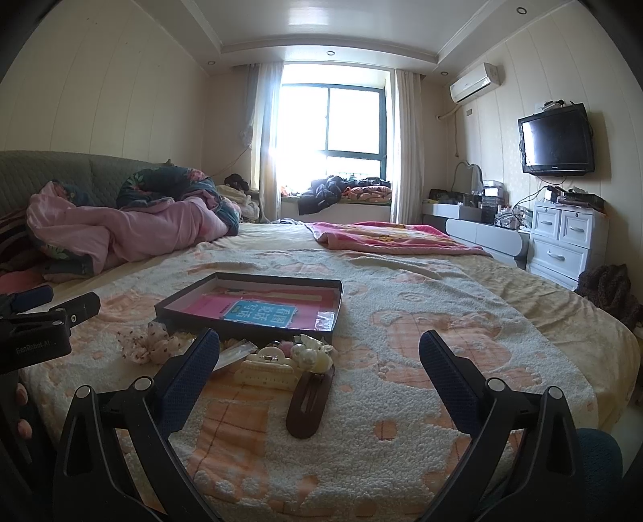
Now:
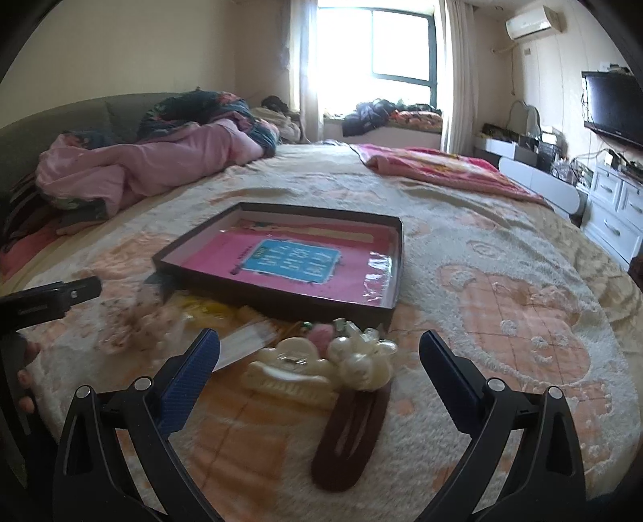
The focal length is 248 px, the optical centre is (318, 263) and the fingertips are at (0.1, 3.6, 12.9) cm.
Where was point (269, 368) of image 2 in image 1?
[254, 362]
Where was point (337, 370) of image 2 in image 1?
[297, 364]
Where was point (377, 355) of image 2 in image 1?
[321, 351]
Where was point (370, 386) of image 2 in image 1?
[317, 369]
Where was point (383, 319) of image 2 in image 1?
[325, 336]
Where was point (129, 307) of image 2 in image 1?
[142, 336]
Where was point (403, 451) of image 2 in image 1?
[346, 410]
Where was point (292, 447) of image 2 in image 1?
[272, 411]
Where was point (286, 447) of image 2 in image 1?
[268, 412]
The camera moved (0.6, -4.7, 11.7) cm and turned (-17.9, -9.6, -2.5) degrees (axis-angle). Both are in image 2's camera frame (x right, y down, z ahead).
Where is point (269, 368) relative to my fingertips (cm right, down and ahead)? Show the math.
Same point in image 1: (254, 362)
Lens distortion: small
Without the rotation = (254, 362) rotated by (17.9, 9.6, 2.5) degrees = (298, 276)
Shift in y = 276 - 368 = -92 px
Pixels from centre = 276 - 263 = 13 px
Depth = (focal length · move down - pixels from centre · move ahead) / shift = (248 · (-4.7) - 13 · 11.7) / (-92) = (-1165.6 - 152.1) / (-92) = -1317.7 / (-92) = 14.3 cm
Right of the camera ≈ -3.1 cm
Down from the camera ≈ 6.6 cm
From the fingertips = (right, down, depth) - fingertips = (-3.1, 6.6, 14.3) - (0.1, 3.6, 12.9) = (-3.2, 3.0, 1.4) cm
Between the fingers? no
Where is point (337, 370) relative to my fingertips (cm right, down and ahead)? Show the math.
Same point in image 1: (297, 364)
Lens distortion: small
Without the rotation = (297, 364) rotated by (17.9, 9.6, 2.5) degrees = (337, 281)
Shift in y = 281 - 370 = -89 px
Pixels from centre = 281 - 263 = 18 px
Depth = (focal length · move down - pixels from centre · move ahead) / shift = (248 · (-4.7) - 18 · 11.7) / (-89) = (-1165.6 - 210.6) / (-89) = -1376.2 / (-89) = 15.5 cm
Right of the camera ≈ 1.3 cm
Down from the camera ≈ 7.2 cm
From the fingertips = (right, down, depth) - fingertips = (1.3, 7.2, 15.5) - (0.1, 3.6, 12.9) = (1.2, 3.6, 2.6) cm
Between the fingers? no
